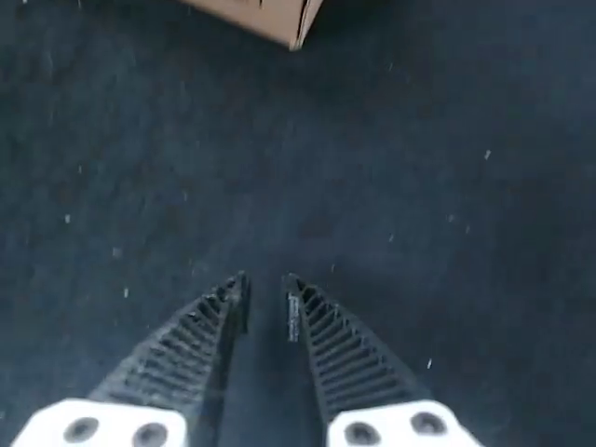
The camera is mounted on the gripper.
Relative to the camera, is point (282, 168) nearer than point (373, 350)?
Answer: nope
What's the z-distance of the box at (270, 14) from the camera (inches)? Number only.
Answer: 5.8
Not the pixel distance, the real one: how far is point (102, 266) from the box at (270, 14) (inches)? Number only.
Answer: 4.1
